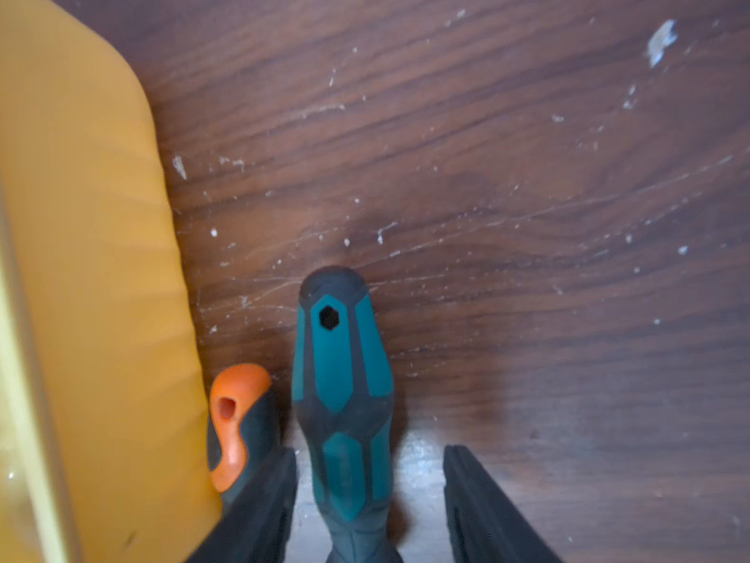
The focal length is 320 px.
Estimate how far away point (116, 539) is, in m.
0.076
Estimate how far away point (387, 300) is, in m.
0.114
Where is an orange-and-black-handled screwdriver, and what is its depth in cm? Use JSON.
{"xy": [242, 440], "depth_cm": 10.0}
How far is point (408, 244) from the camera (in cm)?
11.1
